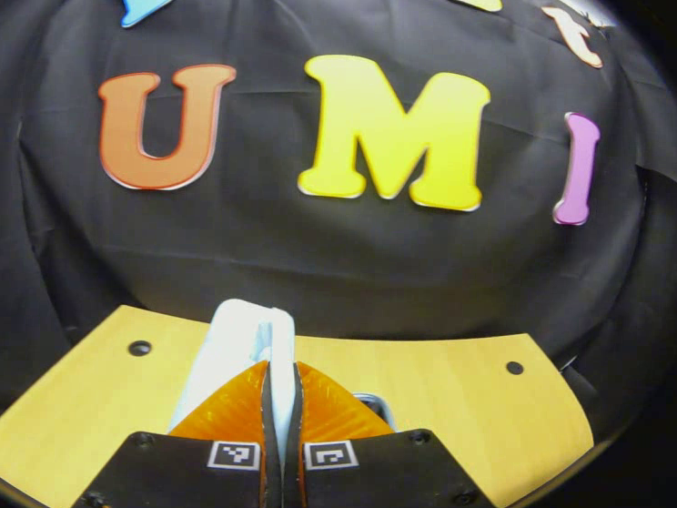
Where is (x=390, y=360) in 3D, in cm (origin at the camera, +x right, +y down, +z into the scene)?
(11.5, 24.6, 55.3)

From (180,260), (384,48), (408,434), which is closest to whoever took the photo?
(408,434)

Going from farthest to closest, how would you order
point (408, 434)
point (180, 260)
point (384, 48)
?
point (180, 260)
point (384, 48)
point (408, 434)

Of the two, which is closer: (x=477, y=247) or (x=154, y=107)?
(x=154, y=107)

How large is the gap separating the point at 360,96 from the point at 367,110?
0.031 metres

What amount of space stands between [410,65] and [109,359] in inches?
32.55

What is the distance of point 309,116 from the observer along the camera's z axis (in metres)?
0.422

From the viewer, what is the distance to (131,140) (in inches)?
15.84

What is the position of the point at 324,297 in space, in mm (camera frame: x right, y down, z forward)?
(-26, 95, 554)

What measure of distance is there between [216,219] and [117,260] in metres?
0.274

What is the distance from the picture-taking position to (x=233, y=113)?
40.9cm

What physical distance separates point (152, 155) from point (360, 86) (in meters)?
0.400

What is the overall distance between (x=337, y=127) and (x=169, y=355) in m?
0.562

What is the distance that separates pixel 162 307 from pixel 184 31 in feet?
2.216

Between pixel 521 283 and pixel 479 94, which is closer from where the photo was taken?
pixel 479 94

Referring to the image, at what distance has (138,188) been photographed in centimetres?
44.1

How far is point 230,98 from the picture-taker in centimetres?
39.8

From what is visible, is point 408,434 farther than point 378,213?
No

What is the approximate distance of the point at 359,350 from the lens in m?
0.571

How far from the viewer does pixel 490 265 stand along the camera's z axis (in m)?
0.542

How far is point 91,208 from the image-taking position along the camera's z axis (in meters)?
0.439

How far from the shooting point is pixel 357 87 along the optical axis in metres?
0.405

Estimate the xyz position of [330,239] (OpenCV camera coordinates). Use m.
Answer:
(-0.013, -0.028, 0.506)
